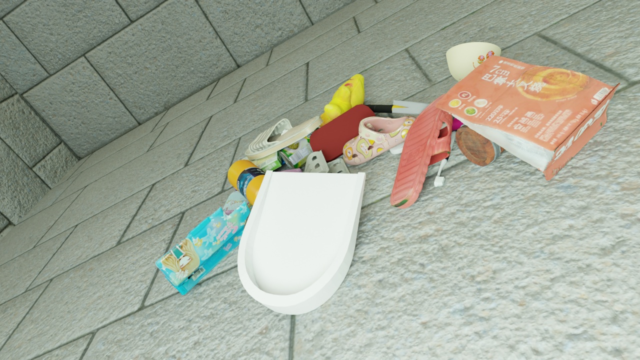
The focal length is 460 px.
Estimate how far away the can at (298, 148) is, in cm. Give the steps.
Opposite edges: (279, 152), (311, 133)
Physical size parallel to the image plane ~ 9.8 cm
Apparent size = sqrt((311 - 279)**2 + (152 - 133)**2) = 37 px
Distance from the camera = focal length * physical size / apparent size = 460 * 9.8 / 37 = 121.8 cm
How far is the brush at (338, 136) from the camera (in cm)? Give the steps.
Opposite edges: (313, 151), (372, 110)
Physical size parallel to the image plane ~ 17.5 cm
Apparent size = sqrt((372 - 313)**2 + (151 - 110)**2) = 72 px
Distance from the camera = focal length * physical size / apparent size = 460 * 17.5 / 72 = 111.8 cm
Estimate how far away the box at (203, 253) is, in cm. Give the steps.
Opposite edges: (168, 280), (249, 208)
Physical size parallel to the image plane ~ 23.8 cm
Apparent size = sqrt((249 - 168)**2 + (280 - 208)**2) = 108 px
Distance from the camera = focal length * physical size / apparent size = 460 * 23.8 / 108 = 101.4 cm
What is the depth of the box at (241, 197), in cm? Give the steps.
Opposite edges: (226, 215), (292, 168)
Physical size parallel to the image plane ~ 20.3 cm
Apparent size = sqrt((292 - 226)**2 + (215 - 168)**2) = 81 px
Distance from the camera = focal length * physical size / apparent size = 460 * 20.3 / 81 = 115.3 cm
